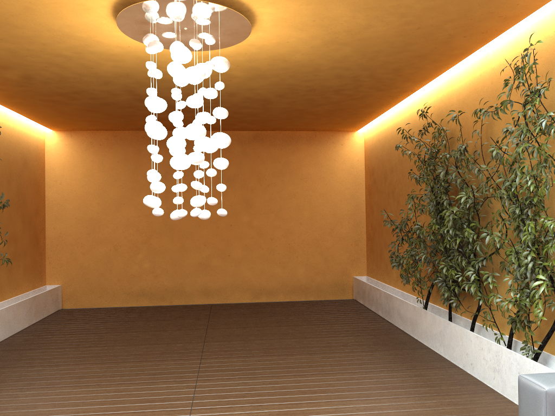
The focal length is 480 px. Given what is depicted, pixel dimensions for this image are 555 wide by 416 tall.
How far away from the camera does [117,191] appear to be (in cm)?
819

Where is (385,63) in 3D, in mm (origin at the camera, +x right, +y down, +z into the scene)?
(1075, -1443, 4803)

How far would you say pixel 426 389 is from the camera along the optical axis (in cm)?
405

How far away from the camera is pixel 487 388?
13.3 ft

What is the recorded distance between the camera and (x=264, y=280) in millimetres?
8410

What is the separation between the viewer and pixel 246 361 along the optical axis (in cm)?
491

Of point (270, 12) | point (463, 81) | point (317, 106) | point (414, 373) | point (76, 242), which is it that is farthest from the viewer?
point (76, 242)

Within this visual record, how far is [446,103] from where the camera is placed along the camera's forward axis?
17.6 feet

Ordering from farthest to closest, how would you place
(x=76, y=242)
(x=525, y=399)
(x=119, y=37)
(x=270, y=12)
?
(x=76, y=242)
(x=119, y=37)
(x=270, y=12)
(x=525, y=399)

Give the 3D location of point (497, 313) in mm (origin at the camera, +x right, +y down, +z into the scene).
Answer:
(2019, 966, 4405)

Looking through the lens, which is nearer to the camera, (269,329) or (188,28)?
(188,28)

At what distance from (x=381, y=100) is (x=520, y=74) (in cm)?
277

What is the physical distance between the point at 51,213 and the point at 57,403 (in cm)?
490

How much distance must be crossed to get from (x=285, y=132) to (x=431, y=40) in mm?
4485

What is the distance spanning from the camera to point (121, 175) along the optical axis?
26.9ft

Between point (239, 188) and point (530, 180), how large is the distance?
18.4 ft

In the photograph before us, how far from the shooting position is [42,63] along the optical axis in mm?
4632

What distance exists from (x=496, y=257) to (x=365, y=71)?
2.27 m

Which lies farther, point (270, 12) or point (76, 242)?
point (76, 242)

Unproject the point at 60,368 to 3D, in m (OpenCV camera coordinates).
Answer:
(-2.16, 1.60, 4.78)

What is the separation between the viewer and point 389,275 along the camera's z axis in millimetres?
7383

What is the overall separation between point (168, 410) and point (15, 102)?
179 inches

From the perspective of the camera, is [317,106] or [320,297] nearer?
[317,106]
